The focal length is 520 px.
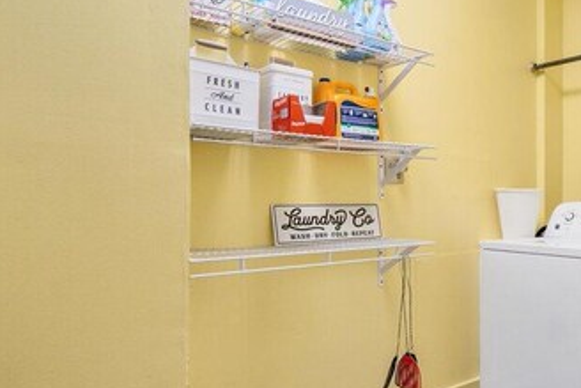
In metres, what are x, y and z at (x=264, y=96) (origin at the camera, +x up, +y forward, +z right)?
(0.30, 1.70, -0.07)

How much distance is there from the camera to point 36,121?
3.72 ft

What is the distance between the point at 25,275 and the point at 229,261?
26.1 inches

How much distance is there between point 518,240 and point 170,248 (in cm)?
149

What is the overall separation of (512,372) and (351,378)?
2.09ft

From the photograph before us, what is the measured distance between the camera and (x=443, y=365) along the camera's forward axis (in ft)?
7.19

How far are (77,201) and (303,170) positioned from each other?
0.86 metres

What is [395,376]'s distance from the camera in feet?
6.67

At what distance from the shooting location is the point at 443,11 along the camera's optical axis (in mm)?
2232

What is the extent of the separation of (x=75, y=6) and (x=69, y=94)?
18 cm

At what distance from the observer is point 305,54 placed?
190cm

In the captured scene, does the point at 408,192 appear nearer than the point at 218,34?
No

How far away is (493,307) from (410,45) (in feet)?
3.71

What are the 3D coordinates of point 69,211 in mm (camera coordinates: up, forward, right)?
(-38, 1157, -426)

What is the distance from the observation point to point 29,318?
3.65 feet

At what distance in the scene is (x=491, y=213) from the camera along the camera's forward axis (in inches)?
93.7

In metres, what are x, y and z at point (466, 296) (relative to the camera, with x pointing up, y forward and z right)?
(-0.47, 2.28, 0.81)

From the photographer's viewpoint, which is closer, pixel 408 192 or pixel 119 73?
pixel 119 73

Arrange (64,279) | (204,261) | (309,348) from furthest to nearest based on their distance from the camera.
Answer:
1. (309,348)
2. (204,261)
3. (64,279)

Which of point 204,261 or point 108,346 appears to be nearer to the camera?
point 108,346

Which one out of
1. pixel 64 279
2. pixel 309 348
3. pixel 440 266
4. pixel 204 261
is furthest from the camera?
pixel 440 266

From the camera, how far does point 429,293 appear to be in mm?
2164

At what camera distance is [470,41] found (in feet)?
7.58
